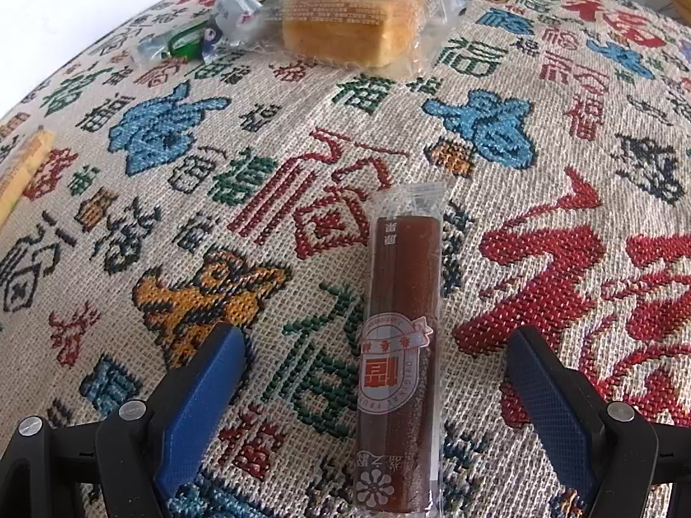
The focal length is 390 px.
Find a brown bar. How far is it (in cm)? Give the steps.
Position in the image: (396, 374)
Endpoints: (360, 362), (436, 365)
Apparent span = √((436 − 360)² + (365 − 362)²) = 76 px
Physical span ≈ 2.0 cm
Distance = focal length × physical span / apparent span = 390 × 2.0 / 76 = 10.3 cm
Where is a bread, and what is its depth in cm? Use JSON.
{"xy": [364, 20], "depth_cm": 18.4}
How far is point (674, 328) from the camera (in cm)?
11.4
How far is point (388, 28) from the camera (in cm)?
18.7
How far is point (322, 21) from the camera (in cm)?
18.9
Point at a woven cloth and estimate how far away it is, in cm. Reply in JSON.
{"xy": [651, 204], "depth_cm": 15.3}
